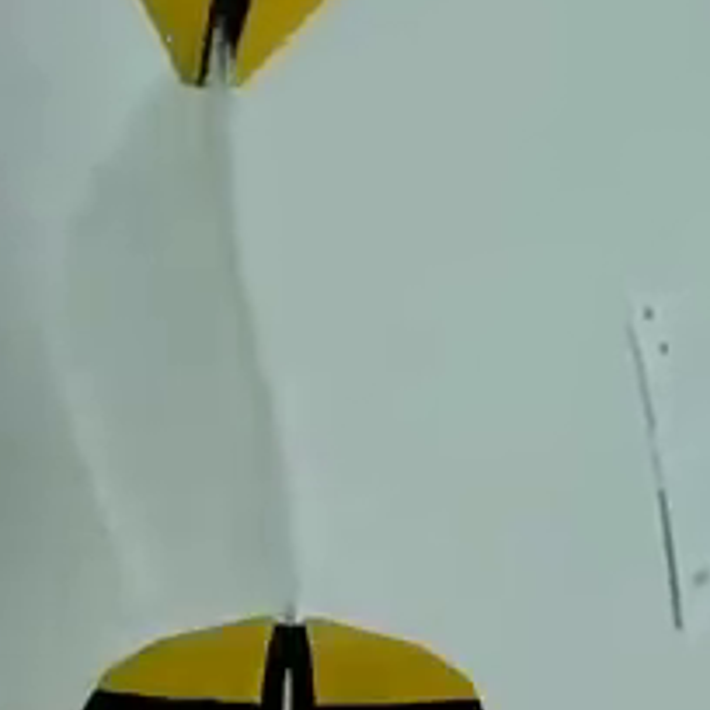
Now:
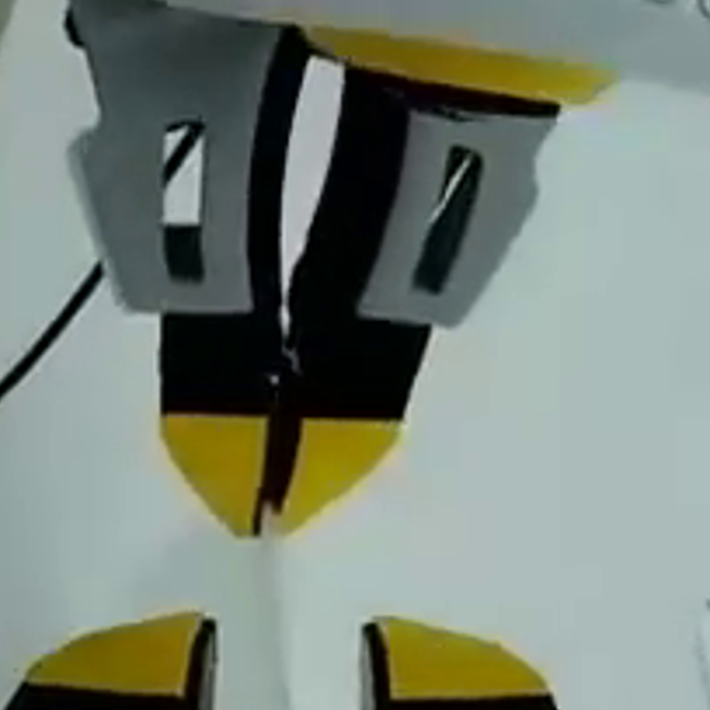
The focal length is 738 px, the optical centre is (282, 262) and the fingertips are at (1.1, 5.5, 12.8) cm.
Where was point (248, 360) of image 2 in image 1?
out of view
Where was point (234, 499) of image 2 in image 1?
[187, 25]
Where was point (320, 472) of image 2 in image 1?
out of view
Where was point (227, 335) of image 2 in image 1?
out of view
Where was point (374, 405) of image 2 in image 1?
out of view
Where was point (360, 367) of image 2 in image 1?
out of view
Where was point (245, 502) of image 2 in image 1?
[197, 26]
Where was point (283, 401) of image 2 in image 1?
out of view
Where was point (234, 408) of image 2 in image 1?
out of view
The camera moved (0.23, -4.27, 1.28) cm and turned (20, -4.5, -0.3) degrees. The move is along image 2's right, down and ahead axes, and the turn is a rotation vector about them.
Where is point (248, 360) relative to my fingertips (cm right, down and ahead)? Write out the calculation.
In image 1: out of view, so can't triangulate
Depth by eye ≈ 14.0 cm
Right of the camera = (x - centre x) · depth / focal length = (248 - 282) · 14.0 / 738 = -0.6 cm
Down from the camera = (y - centre y) · depth / focal length = (360 - 262) · 14.0 / 738 = 1.9 cm
From the fingertips = (right, down, depth) - fingertips = (-0.6, 1.9, 14.0) - (1.1, 5.5, 12.8) = (-1.7, -3.6, 1.2) cm
Would closing now pinch that exact spot? no
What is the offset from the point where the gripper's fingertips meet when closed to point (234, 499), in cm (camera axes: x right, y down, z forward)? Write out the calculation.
In image 1: (187, 25)
Lens distortion: too large to triangulate
Depth by eye ≈ 15.3 cm
Right of the camera ≈ -1.0 cm
Down from the camera ≈ 5.1 cm
From the fingertips = (right, down, depth) - fingertips = (-1.0, 5.1, 15.3) - (1.1, 5.5, 12.8) = (-2.1, -0.4, 2.5) cm
Would closing now pinch that exact spot? no
